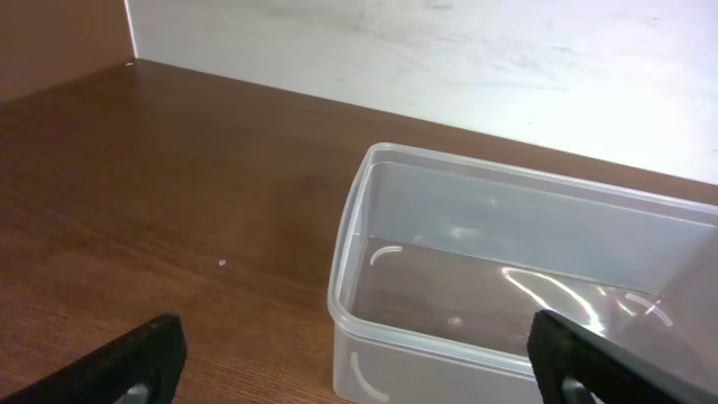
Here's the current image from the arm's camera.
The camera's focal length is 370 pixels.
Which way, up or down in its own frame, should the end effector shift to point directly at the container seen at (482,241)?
For pointing at the container seen at (482,241), the required vertical shift in the end effector's frame is down.

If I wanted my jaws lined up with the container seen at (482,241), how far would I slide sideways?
The off-center distance of the container from the gripper centerline is 12.1cm to the right.

